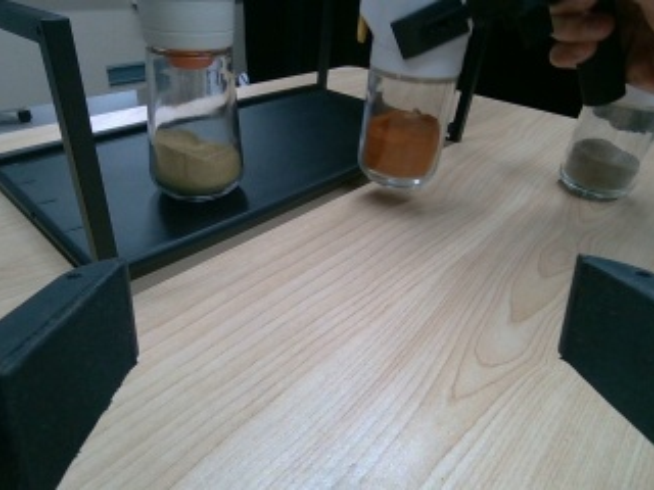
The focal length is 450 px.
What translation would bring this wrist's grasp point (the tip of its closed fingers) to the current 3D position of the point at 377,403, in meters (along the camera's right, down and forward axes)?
(0.021, 0.065, 0.093)

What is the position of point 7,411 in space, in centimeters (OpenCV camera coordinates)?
(-4.2, 2.2, 5.5)

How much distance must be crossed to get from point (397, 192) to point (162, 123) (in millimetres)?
207

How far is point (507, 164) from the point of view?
0.48m

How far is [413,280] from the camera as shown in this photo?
11.43 inches

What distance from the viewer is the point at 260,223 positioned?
335mm

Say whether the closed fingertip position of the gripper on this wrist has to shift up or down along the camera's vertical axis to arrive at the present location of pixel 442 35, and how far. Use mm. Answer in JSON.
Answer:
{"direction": "up", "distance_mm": 144}

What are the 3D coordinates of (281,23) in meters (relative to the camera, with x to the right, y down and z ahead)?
(-0.155, -0.738, 1.467)

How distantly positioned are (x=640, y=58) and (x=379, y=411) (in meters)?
0.30

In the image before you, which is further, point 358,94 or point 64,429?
point 358,94

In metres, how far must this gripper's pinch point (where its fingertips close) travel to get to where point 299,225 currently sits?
0.23

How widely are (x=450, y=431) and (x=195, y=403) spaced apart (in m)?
0.11

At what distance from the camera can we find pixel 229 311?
250 millimetres

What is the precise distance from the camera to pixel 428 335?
24.8 centimetres

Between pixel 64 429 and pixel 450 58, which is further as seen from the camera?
pixel 450 58

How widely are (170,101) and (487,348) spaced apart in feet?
0.81

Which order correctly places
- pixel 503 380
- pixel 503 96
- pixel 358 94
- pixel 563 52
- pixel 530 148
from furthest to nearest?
pixel 503 96 > pixel 358 94 > pixel 530 148 > pixel 563 52 > pixel 503 380

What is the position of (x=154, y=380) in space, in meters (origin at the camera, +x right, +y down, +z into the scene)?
(-0.082, 0.064, 0.205)

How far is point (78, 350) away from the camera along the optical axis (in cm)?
7.1

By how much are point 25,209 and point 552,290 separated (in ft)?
1.20

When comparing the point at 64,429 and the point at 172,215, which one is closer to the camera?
the point at 64,429

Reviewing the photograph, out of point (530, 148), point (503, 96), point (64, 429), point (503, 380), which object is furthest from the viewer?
point (503, 96)

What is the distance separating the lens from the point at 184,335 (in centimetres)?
23.2

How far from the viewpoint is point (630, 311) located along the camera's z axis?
0.08m

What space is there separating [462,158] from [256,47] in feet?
4.35

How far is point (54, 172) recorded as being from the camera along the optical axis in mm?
356

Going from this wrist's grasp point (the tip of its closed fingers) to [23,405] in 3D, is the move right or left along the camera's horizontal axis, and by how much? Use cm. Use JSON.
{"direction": "left", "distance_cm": 4.3}
